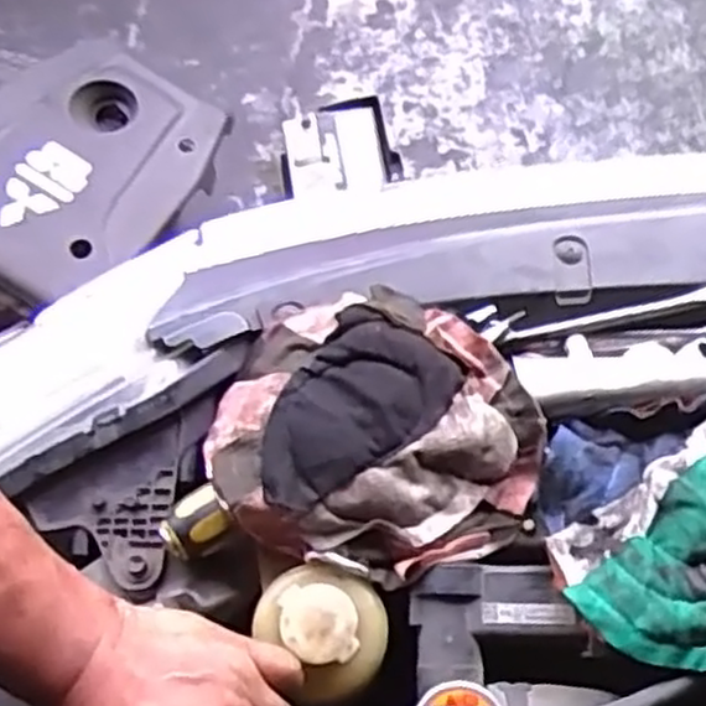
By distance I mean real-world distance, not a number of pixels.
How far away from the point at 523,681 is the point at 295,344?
0.229m

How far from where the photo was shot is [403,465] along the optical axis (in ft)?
1.625

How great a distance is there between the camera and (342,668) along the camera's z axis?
0.456 m

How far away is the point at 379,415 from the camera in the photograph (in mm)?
503

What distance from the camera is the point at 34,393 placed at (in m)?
0.616

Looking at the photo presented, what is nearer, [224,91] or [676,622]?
[676,622]

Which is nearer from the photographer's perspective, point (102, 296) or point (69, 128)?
point (102, 296)

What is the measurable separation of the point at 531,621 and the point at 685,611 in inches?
3.09

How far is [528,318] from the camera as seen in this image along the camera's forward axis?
565mm

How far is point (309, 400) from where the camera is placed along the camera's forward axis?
508mm

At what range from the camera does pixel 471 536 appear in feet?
1.617

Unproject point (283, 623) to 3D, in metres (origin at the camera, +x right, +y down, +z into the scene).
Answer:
(-0.036, 0.140, 0.460)

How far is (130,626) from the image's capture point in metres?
0.439

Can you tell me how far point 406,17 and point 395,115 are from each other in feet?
0.805

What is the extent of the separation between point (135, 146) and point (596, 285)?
3.730 ft

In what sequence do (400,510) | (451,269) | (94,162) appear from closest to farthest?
1. (400,510)
2. (451,269)
3. (94,162)

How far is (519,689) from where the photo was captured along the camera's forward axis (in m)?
0.471

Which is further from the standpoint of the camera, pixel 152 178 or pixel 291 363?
pixel 152 178

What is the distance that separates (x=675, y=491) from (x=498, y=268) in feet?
0.611

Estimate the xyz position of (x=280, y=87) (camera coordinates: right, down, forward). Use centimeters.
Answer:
(-15.4, -56.4, 201.7)

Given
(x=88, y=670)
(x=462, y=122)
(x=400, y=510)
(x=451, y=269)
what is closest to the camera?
(x=88, y=670)

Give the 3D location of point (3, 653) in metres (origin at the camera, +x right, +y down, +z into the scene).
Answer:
(-0.154, 0.132, 0.395)

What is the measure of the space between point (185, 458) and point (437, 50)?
166.6cm
